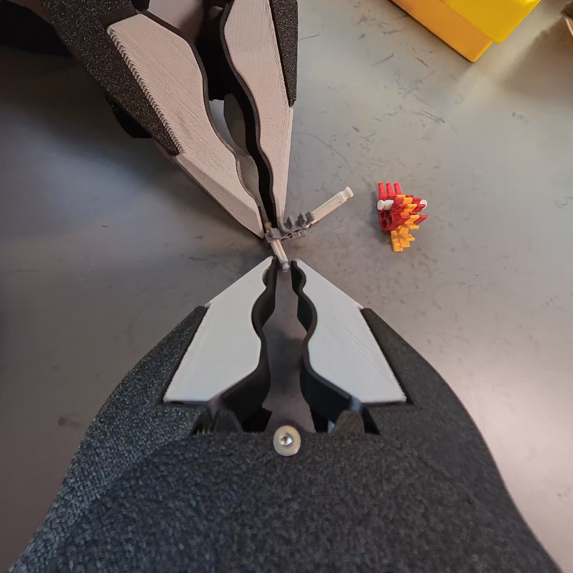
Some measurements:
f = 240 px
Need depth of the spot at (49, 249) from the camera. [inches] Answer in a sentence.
From where the picture was taken, the spot at (49, 249) is about 5.5 in away.
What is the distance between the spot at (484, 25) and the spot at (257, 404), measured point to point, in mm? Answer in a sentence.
The distance separating the spot at (484, 25) and the spot at (257, 404) is roughly 313 mm.
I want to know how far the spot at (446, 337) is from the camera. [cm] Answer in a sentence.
Along the camera's viewing axis, the spot at (446, 337) is 16.1 cm out.
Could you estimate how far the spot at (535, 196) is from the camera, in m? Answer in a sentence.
The depth of the spot at (535, 196) is 0.198 m.
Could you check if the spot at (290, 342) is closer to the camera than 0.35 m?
Yes.
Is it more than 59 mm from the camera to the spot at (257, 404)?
Yes.
